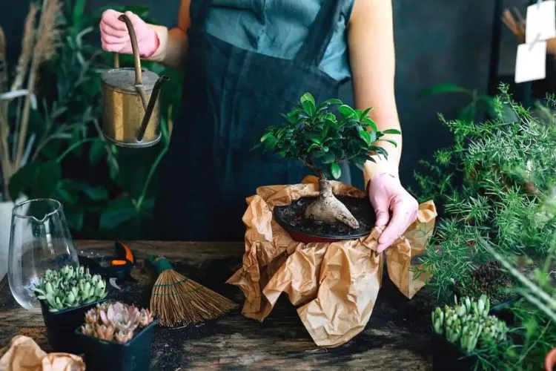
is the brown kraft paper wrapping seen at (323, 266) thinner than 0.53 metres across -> yes
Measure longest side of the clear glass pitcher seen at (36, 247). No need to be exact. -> around 0.2 metres
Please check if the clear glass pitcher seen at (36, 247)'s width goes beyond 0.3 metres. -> no
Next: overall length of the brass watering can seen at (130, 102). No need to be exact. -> around 0.3 metres
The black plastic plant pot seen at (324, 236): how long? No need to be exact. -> around 0.2 metres
